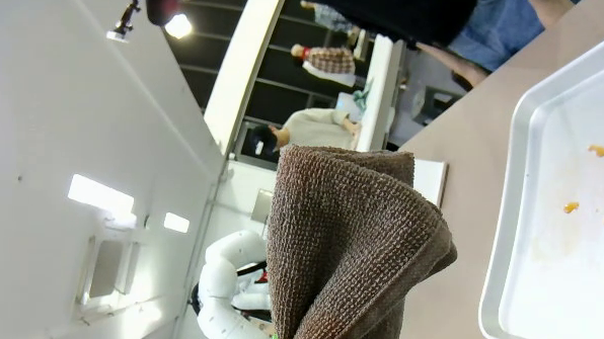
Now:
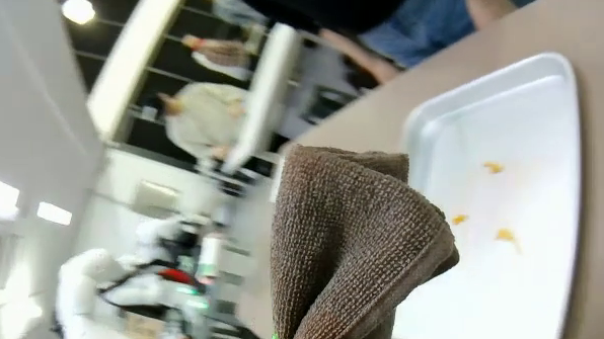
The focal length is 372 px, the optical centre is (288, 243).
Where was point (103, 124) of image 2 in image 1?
[220, 137]
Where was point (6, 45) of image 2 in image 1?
[113, 64]
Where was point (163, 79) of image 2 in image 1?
[275, 90]
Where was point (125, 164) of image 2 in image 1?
[243, 175]
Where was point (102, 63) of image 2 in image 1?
[215, 76]
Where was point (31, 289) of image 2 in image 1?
[152, 293]
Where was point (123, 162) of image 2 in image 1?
[241, 173]
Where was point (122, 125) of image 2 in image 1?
[237, 137]
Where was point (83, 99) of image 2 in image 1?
[199, 113]
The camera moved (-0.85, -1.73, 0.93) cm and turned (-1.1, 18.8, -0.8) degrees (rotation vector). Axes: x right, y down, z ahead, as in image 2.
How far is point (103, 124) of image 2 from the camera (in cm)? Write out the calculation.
Match in image 1: (220, 137)
Lens distortion: too large to triangulate
Depth ≈ 506.8 cm
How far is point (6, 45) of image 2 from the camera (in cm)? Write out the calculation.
Match in image 1: (113, 64)
Lens distortion: too large to triangulate
Depth ≈ 165.5 cm
